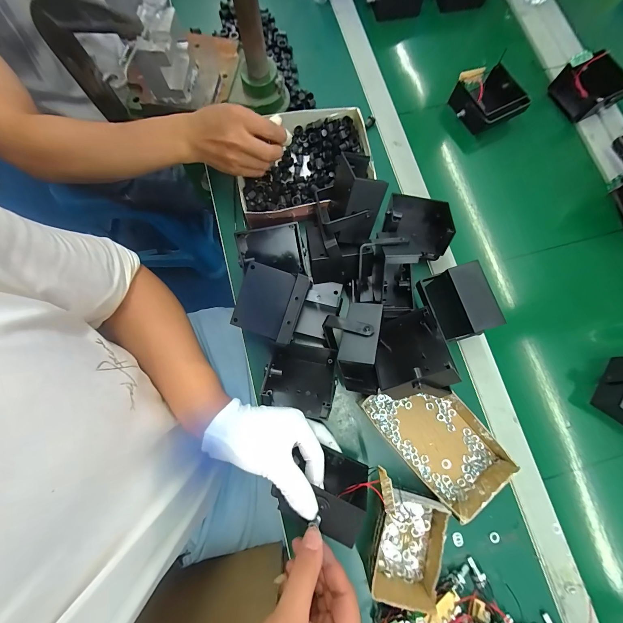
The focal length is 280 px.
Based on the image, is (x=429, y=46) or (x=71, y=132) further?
(x=429, y=46)

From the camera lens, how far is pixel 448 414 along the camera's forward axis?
38.5cm

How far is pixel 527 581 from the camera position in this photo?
34.1cm

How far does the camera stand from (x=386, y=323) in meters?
0.360

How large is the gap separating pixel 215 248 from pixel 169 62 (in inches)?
27.08

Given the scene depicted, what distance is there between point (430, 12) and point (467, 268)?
0.562 meters

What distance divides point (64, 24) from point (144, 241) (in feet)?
2.191

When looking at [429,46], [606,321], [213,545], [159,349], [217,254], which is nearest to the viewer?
[159,349]

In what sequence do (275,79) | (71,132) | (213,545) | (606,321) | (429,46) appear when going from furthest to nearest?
(429,46), (606,321), (213,545), (275,79), (71,132)

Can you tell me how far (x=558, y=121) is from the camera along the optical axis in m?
0.510

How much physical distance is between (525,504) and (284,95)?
694 millimetres

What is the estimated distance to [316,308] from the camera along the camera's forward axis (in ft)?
1.308

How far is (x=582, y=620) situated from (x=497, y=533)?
0.122m

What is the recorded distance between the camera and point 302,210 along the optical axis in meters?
0.419

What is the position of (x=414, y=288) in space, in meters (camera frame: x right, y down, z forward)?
(0.145, -0.032, 0.397)

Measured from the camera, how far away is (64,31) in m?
0.373

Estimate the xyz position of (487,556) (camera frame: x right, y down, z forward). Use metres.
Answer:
(0.218, 0.304, 0.351)

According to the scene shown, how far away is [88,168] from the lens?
0.366 meters

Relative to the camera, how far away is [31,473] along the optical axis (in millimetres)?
165

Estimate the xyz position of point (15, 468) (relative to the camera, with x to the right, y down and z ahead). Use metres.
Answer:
(-0.167, 0.089, 0.159)

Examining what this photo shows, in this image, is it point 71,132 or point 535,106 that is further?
point 535,106

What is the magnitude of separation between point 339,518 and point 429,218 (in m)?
0.405

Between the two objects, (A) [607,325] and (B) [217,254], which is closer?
(A) [607,325]
